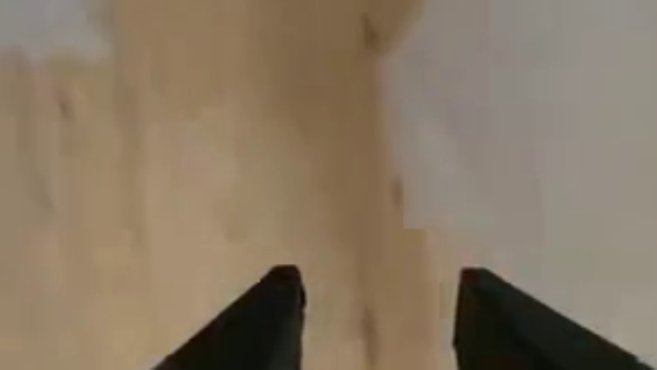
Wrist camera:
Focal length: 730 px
what depth is the point at (117, 270) at
Use a full sentence. The point at (117, 270) appears at a camera distance of 19.0 centimeters.
Tell me the distance from the viewpoint to the point at (332, 285). Use a full sentence. Relative to the camera, the point at (332, 285) sits at a depth of 19.7 centimeters.
What's the depth to the point at (3, 155)? Use a full sentence. From the lens, the point at (3, 155) is about 17.7 centimeters away.
Work out how far the point at (626, 256) is from the camera's viewpoint. Use a full sentence. The photo places the point at (626, 256) at a depth of 20.1 centimeters.
What is the distance between the camera and the point at (146, 25)? Use a full sentence. The camera is separated from the point at (146, 25) by 17.0 centimeters.
Along the viewing direction, how far away is the point at (613, 37)? Use a full sentence. Relative to the camera, the point at (613, 37) sits at a depth of 18.0 centimeters.
Is the point at (572, 167) less than 50 centimeters away from where the picture was taken? Reply YES or NO. YES
Based on this photo, what's the distance between the point at (626, 256) and the point at (146, 25)? Use a full sentence. The 3D distance between the point at (626, 256) and the point at (146, 25) comes to 14.1 centimeters.
